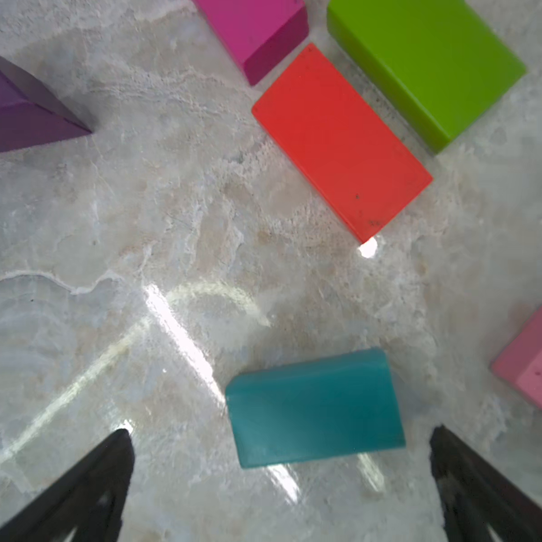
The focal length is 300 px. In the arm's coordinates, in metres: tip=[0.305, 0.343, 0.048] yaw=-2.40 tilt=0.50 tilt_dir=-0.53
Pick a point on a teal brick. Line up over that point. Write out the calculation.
Teal brick: at (315, 407)
Where the gripper would land: (295, 420)
Gap right in the image ~ 0.008 m
Gap up in the image ~ 0.005 m
Image right, in the arm's axes = (cos(yaw), sin(yaw)) = (cos(-2.40), sin(-2.40)) = (-0.737, -0.675)
Image up, in the arm's axes = (-sin(yaw), cos(yaw)) = (0.675, -0.737)
Move = gap right * image right + gap up * image up = 0.008 * (-0.737, -0.675) + 0.005 * (0.675, -0.737) = (-0.003, -0.009) m
Goal = tip + move = (0.305, 0.343) + (-0.003, -0.009) = (0.302, 0.334) m
Length of the move = sqrt((-0.003)**2 + (-0.009)**2) = 0.009 m
Lined up to begin with (within 0.02 m)? 0.009 < 0.02, so yes
